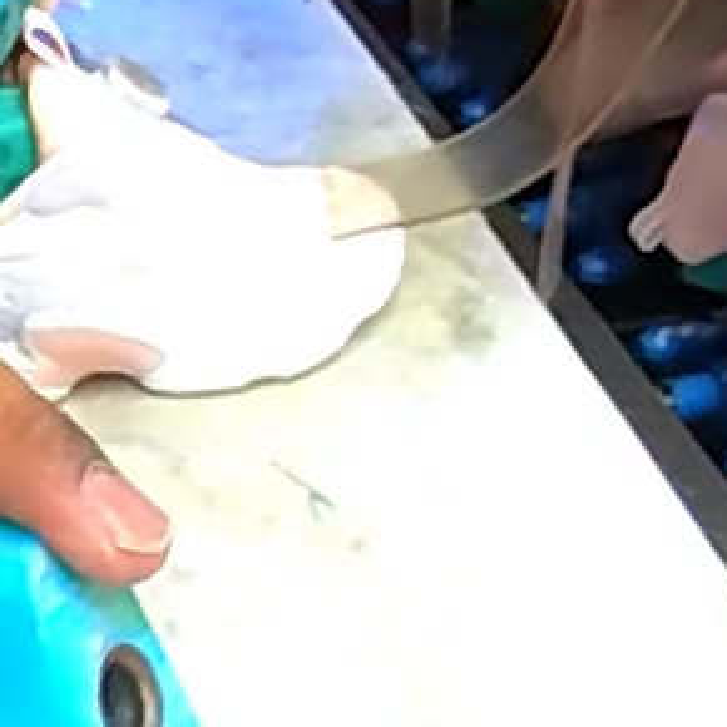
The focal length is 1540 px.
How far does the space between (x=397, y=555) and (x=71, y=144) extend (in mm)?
168

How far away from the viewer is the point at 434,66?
836 mm

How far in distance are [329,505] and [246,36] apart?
1.081ft

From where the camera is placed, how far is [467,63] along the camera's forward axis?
838 mm

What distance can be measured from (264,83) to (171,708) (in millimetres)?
532

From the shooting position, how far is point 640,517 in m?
0.494

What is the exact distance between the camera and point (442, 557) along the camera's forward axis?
476 mm

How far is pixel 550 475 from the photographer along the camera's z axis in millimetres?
508

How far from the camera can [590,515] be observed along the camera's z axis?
0.493 meters

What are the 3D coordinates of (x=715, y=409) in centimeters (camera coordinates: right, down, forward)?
(14.1, 1.9, 61.4)

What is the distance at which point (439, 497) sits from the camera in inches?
19.47

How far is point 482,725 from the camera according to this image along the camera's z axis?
0.421 metres

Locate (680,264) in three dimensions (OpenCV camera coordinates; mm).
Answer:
(137, -42, 666)

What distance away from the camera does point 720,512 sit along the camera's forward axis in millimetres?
508

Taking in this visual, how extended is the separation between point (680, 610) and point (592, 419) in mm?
91

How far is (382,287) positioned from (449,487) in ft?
0.284

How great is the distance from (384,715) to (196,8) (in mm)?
467

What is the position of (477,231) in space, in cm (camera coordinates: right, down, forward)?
(4.6, -5.2, 62.2)
